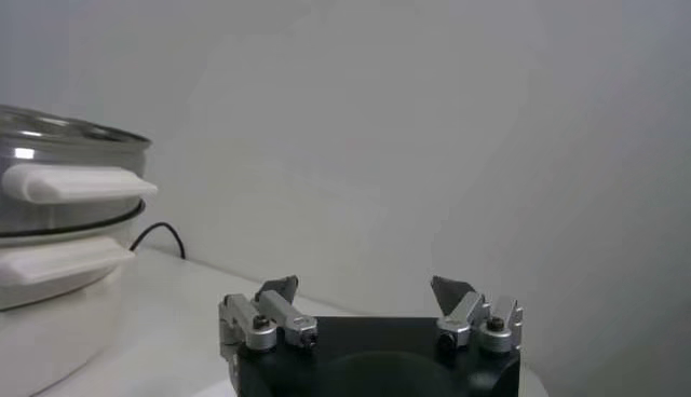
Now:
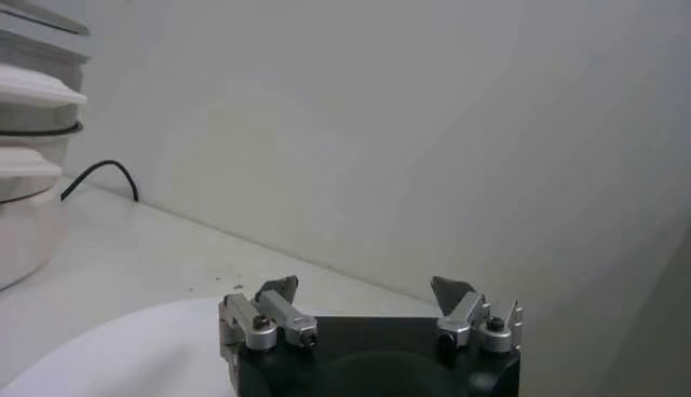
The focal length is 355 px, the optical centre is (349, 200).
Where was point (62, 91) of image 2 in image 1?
[137, 185]
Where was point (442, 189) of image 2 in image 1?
[486, 233]
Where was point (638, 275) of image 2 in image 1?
out of view
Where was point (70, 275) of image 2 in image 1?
[135, 346]
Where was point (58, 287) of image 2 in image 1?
[126, 361]
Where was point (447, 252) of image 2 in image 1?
[497, 298]
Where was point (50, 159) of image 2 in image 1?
[121, 241]
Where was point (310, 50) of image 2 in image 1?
[345, 106]
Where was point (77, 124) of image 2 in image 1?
[140, 202]
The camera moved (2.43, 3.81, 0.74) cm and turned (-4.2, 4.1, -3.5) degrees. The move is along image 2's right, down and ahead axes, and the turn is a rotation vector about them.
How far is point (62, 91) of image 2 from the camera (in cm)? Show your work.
In image 1: (137, 185)
Lens distortion: small
With the camera's turn undone = (137, 185) rotated by (4.2, -4.1, 3.5) degrees = (101, 143)
Shift in y = 143 - 91 = 52 px
Pixels from centre = 143 - 200 = -57 px
Depth = (focal length * move down - pixels from centre * move ahead) / shift = (355 * 3.81 - (-57) * 0.74) / 52 = (1352.55 - (-42.18)) / 52 = 1394.73 / 52 = 26.8 cm
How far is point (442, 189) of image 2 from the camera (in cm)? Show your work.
In image 1: (486, 233)
Lens distortion: small
With the camera's turn undone = (486, 233) rotated by (4.2, -4.1, 3.5) degrees = (456, 214)
Shift in y = 214 - 189 = 25 px
Pixels from centre = 214 - 200 = 14 px
Depth = (focal length * move down - pixels from centre * move ahead) / shift = (355 * 3.81 - 14 * 0.74) / 25 = (1352.55 - 10.36) / 25 = 1342.19 / 25 = 53.7 cm
